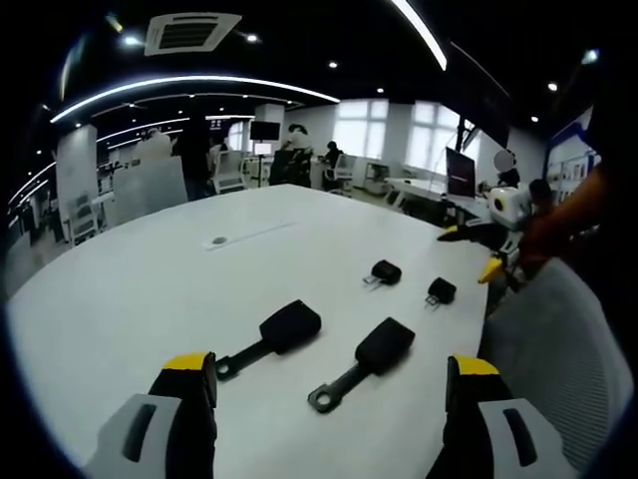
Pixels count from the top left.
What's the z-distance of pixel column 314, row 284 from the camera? Pixel column 314, row 284 sits about 37.3 centimetres away.
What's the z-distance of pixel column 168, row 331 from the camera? Pixel column 168, row 331 sits about 23.0 centimetres away.
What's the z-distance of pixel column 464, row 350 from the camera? Pixel column 464, row 350 sits about 24.5 centimetres away.
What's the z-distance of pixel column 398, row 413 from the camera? Pixel column 398, row 413 sits about 17.3 centimetres away.
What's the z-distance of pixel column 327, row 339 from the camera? Pixel column 327, row 339 sits about 26.7 centimetres away.
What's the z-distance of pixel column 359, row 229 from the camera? Pixel column 359, row 229 sits about 64.1 centimetres away.
